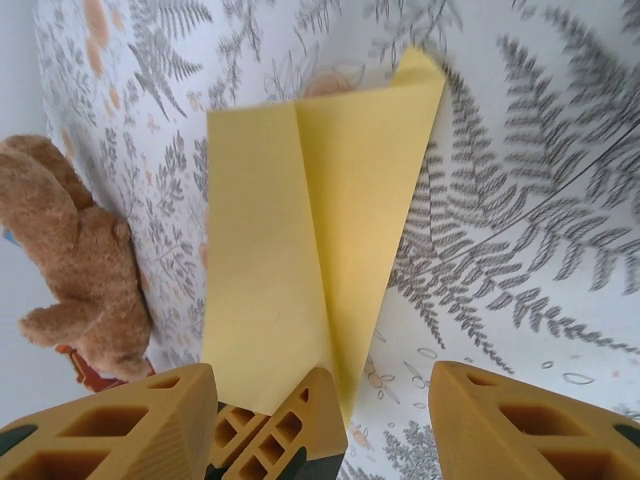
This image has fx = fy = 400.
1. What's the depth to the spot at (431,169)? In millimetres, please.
140 millimetres
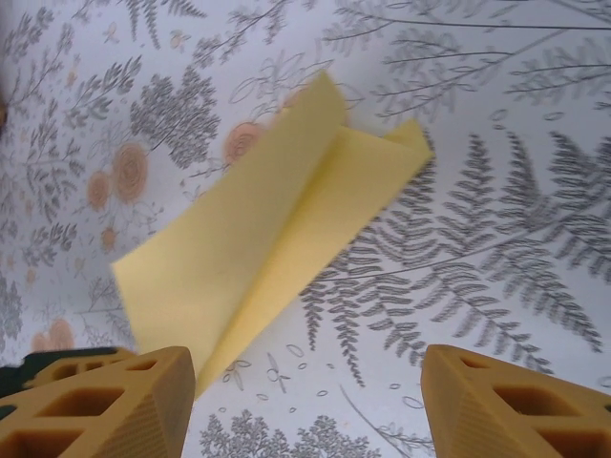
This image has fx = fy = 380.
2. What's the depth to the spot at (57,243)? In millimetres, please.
317 millimetres
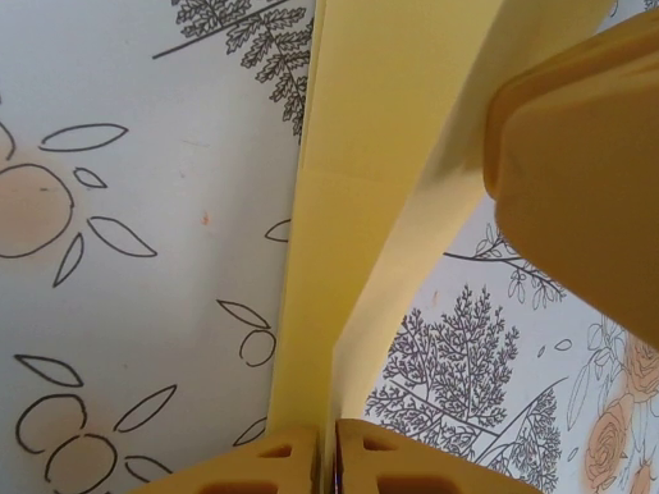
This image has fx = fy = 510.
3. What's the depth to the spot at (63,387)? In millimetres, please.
69 millimetres
